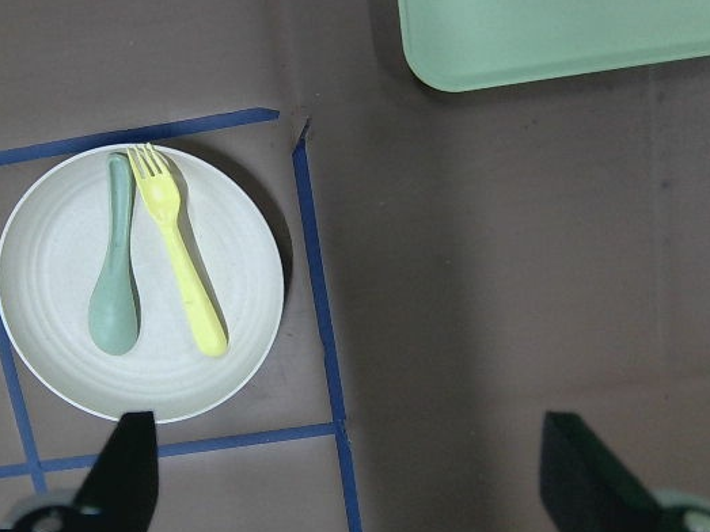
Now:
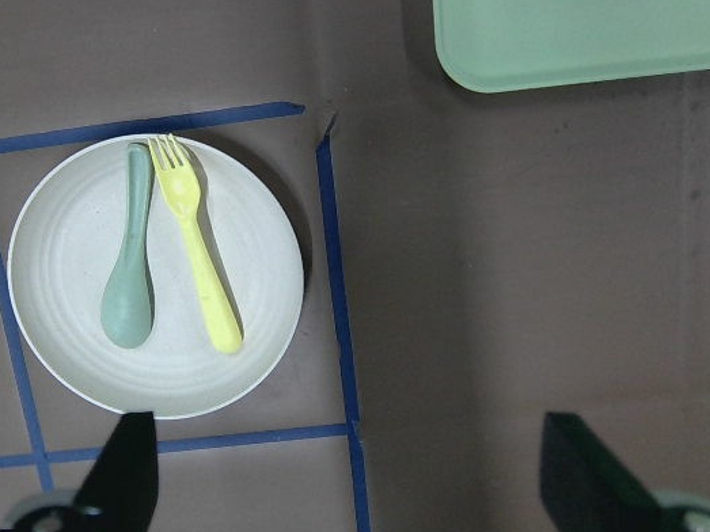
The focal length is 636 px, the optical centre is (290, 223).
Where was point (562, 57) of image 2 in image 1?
[528, 54]
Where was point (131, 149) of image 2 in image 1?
[111, 160]
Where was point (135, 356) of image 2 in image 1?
[123, 362]
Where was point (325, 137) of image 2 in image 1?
[300, 141]
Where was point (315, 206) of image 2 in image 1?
[294, 209]
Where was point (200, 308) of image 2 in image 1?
[185, 313]
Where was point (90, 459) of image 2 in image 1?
[84, 466]
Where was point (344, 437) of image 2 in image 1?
[332, 436]
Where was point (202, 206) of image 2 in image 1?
[183, 213]
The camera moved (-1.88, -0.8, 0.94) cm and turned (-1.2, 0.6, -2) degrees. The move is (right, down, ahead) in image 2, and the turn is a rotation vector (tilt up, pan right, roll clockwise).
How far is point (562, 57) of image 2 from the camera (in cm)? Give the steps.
Same point in image 1: (528, 54)
Lens distortion: small
Without the rotation = (528, 54) rotated by (1.2, -0.6, 2) degrees = (528, 49)
Disparity in x = 528 − 562 = -34 px
Pixels from centre = 528 − 290 = 238 px
Depth = (focal length × move right − pixels from centre × move ahead) / disparity = (636 × (-1.88) − 238 × 0.94) / (-34) = (-1195.68 − 223.72) / (-34) = -1419.4 / (-34) = 41.7 cm
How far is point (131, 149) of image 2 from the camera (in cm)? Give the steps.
Same point in image 1: (111, 160)
Lens distortion: small
Without the rotation = (111, 160) rotated by (1.2, -0.6, 2) degrees = (106, 140)
Disparity in x = 106 − 131 = -25 px
Pixels from centre = 106 − 290 = -184 px
Depth = (focal length × move right − pixels from centre × move ahead) / disparity = (636 × (-1.88) − (-184) × 0.94) / (-25) = (-1195.68 − (-172.96)) / (-25) = -1022.72 / (-25) = 40.9 cm
